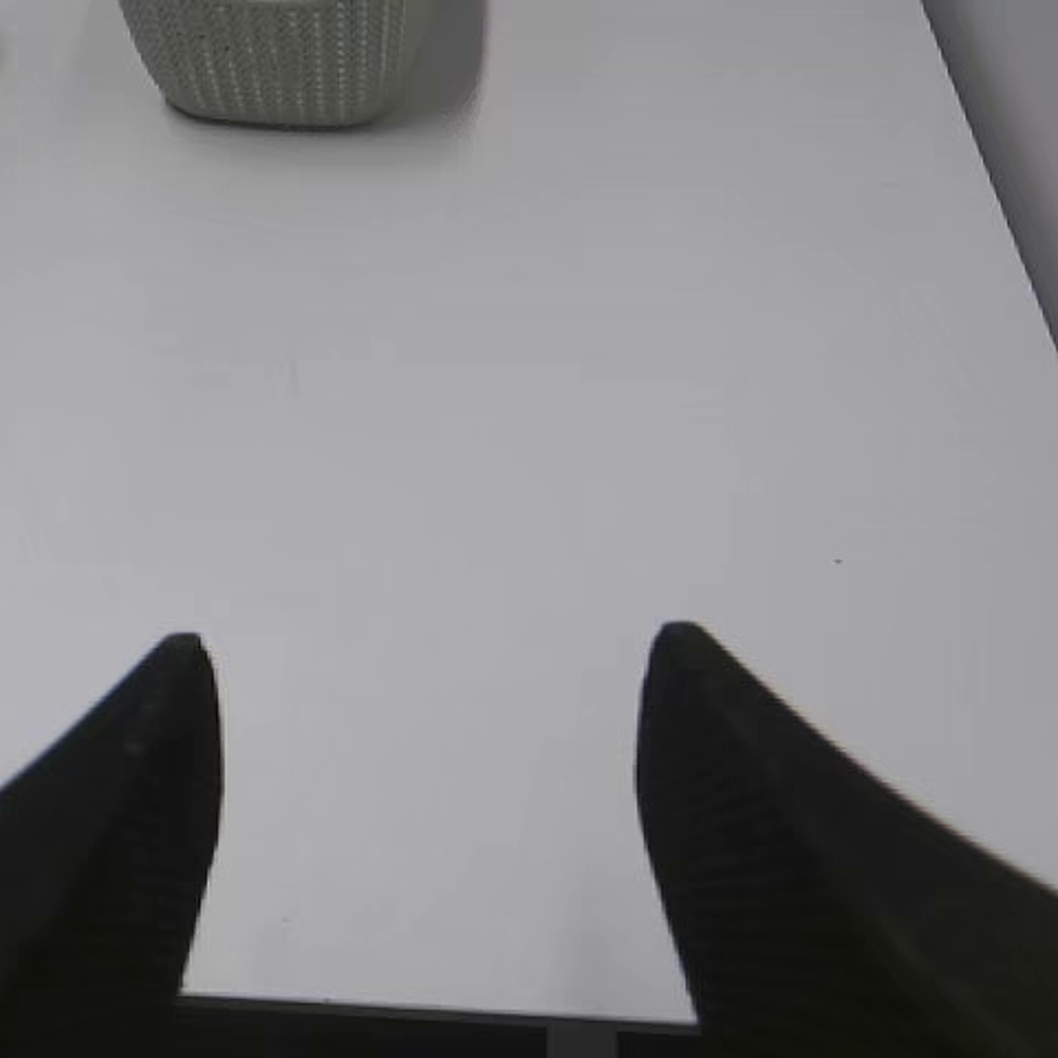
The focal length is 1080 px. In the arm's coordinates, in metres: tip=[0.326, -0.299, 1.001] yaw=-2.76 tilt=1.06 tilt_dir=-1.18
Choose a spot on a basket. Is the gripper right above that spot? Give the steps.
Basket: at (287, 56)
Going straight down, the gripper lands: below the picture
Gap right in the picture: about -0.060 m
Gap up in the picture: about 0.397 m
Picture right, in the arm's axes = (cos(yaw), sin(yaw)) = (cos(-2.76), sin(-2.76)) = (-0.928, -0.372)
Picture up, in the arm's axes = (-sin(yaw), cos(yaw)) = (0.372, -0.928)
Move = gap right * picture right + gap up * picture up = -0.060 * (-0.928, -0.372) + 0.397 * (0.372, -0.928) = (0.203, -0.346) m
New position = tip + move = (0.326, -0.299) + (0.203, -0.346) = (0.529, -0.645) m
Distance to move = sqrt(0.203^2 + (-0.346)^2) = 0.401 m
Lined up (within 0.02 m)? 0.401 >= 0.02, so no
